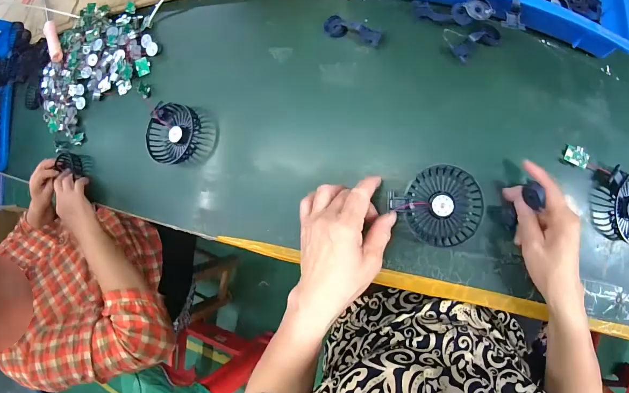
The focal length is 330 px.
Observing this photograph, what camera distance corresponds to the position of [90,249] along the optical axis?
1.522 ft

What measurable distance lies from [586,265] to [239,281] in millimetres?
1138

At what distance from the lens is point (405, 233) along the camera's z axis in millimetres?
371

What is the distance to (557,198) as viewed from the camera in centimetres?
26.1

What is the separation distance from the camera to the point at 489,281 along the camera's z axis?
343mm

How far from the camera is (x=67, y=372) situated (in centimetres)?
37.0

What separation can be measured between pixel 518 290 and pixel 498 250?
5.9 centimetres

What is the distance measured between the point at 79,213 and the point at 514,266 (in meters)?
0.66

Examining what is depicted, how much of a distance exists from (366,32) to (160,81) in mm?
321

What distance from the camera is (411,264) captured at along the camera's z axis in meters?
0.37

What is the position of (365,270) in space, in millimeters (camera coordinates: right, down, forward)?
(48, 69, 302)

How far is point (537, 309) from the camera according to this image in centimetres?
32.5

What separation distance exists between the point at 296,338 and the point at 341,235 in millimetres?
115

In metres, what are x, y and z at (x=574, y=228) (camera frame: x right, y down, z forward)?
(0.255, 0.022, 0.251)

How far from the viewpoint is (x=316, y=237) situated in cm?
30.9

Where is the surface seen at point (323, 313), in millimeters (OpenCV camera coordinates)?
(8, 109, 298)

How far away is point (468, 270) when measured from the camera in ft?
1.15
